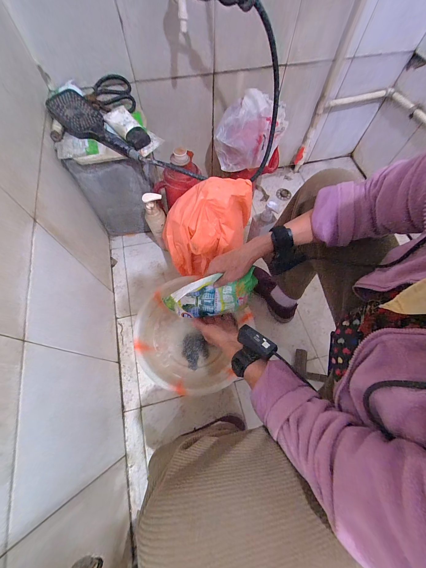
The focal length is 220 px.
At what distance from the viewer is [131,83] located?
658 mm

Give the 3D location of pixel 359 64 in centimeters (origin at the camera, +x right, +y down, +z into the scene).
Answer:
(49.2, -73.9, 75.3)

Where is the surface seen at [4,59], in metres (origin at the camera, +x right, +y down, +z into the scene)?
(-0.423, -0.455, 0.452)

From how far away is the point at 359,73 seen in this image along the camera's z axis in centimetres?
77.9

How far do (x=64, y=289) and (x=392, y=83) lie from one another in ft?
4.201

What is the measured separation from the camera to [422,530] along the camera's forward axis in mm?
154

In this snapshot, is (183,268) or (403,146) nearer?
(183,268)

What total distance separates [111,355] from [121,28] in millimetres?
883

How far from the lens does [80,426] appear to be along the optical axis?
47.1cm

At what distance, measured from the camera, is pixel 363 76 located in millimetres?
789

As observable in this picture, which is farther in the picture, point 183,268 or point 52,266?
point 183,268

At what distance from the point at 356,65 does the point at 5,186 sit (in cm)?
107.9

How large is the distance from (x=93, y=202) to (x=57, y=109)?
0.785 ft

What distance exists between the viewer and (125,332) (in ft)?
2.440

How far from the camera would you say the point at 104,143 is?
60.8 centimetres

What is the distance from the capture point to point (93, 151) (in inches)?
23.77

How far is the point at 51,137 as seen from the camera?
1.916 feet

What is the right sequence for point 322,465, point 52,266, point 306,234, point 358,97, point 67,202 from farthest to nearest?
point 358,97 → point 67,202 → point 52,266 → point 306,234 → point 322,465

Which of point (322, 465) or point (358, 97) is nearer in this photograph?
point (322, 465)

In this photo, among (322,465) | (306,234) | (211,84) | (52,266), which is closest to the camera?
(322,465)

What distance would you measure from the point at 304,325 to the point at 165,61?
36.16 inches

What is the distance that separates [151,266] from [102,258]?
168 millimetres

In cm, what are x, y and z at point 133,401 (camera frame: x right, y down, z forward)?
(-23.2, 34.4, 65.7)
